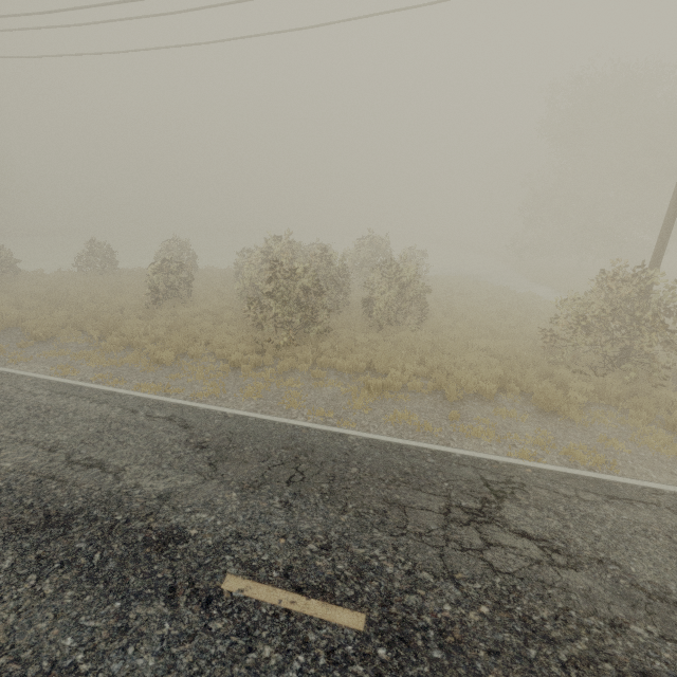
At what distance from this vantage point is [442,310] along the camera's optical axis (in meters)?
17.4

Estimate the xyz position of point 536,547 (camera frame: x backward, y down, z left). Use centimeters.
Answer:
(-481, 297, -282)

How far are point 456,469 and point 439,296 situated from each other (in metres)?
15.3

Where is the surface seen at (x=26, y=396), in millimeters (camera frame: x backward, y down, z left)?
(-8188, 1394, 7535)

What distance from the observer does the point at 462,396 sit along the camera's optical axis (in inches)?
370

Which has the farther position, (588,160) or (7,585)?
(588,160)

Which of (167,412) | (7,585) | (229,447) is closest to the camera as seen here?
(7,585)

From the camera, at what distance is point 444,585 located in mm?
4250

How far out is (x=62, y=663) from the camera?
3404 mm

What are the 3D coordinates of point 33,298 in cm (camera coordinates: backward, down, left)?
(-1600, -188, 1443)

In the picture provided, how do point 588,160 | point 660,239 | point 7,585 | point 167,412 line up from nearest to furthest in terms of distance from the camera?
1. point 7,585
2. point 167,412
3. point 660,239
4. point 588,160

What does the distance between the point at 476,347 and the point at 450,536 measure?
29.2ft

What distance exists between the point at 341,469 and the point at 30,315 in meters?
15.3

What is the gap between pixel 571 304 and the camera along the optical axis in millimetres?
11633

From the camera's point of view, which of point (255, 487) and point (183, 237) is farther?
point (183, 237)

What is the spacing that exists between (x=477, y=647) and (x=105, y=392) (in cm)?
907

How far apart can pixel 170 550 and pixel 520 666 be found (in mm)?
4304

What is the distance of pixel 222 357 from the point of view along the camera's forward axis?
36.7ft

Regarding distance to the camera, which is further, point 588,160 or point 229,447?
point 588,160

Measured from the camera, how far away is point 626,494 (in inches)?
233

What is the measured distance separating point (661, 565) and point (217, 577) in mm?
5951
